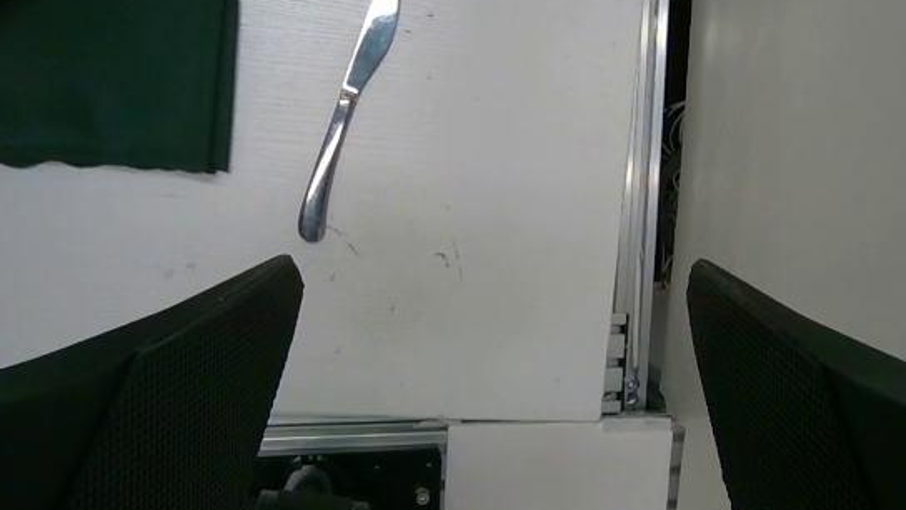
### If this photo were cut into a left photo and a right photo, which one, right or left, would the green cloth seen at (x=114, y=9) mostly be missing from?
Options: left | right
right

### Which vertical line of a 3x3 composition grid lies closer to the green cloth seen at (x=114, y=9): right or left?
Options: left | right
left

